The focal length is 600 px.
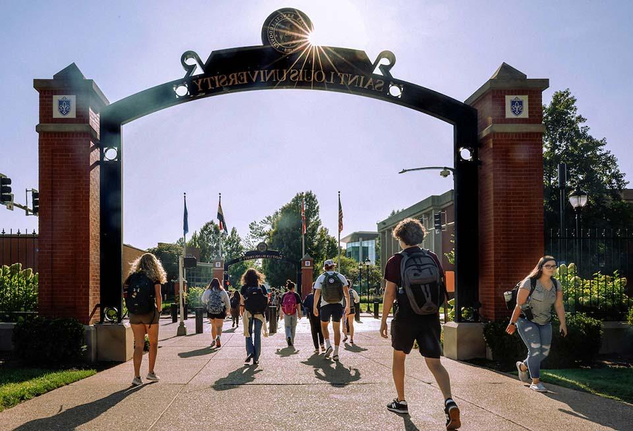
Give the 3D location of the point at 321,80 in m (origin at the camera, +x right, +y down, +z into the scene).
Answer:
(0.09, -2.60, 11.56)

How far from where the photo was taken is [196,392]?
23.7 feet

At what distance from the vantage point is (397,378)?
5.88 meters

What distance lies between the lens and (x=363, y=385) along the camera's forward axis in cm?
767

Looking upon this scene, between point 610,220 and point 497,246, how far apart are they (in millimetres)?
32462

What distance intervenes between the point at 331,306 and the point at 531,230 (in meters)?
3.72

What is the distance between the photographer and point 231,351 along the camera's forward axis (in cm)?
1248

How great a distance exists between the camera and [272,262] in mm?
63500

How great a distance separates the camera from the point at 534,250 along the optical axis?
10.5 m

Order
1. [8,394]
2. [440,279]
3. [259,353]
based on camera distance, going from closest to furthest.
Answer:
[440,279], [8,394], [259,353]

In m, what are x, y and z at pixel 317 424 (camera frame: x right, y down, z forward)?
(0.01, 1.92, 5.53)

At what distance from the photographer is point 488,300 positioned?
1046 centimetres

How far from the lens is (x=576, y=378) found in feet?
27.1

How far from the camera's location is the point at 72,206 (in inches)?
418

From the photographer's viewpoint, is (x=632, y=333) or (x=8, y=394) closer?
(x=8, y=394)

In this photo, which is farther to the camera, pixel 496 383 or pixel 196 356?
pixel 196 356

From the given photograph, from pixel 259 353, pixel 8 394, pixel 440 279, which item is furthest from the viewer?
pixel 259 353

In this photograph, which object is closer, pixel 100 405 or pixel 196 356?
pixel 100 405

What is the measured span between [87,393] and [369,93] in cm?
721

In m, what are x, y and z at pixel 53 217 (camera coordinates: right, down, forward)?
(-4.61, 0.03, 10.58)

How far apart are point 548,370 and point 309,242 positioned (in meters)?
56.5

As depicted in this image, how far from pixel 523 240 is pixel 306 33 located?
553 cm

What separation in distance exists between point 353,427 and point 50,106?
8303 millimetres
